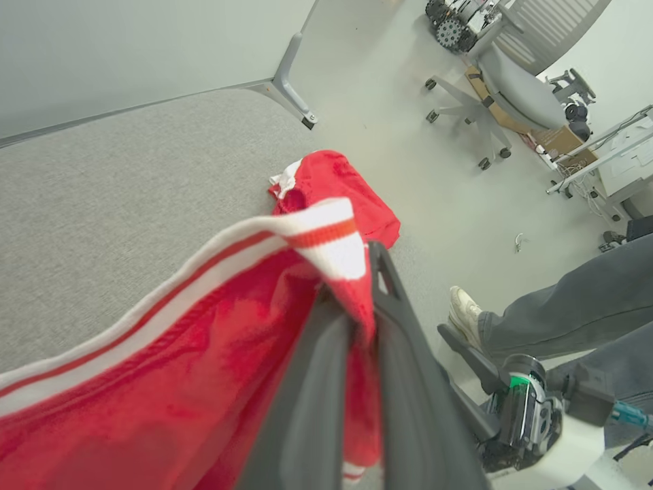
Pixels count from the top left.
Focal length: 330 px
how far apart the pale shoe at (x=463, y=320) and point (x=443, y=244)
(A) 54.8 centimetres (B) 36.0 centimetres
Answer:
(B)
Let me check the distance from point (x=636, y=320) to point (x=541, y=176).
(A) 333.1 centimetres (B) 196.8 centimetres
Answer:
(B)
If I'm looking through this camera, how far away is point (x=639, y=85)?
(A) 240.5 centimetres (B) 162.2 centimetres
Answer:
(A)
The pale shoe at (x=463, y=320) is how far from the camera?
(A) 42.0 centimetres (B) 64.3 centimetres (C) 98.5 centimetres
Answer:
(C)
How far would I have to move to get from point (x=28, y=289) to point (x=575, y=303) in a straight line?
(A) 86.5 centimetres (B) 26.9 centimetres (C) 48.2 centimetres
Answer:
(A)
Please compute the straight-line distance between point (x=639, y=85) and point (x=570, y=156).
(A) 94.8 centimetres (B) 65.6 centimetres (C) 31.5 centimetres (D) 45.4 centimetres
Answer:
(A)
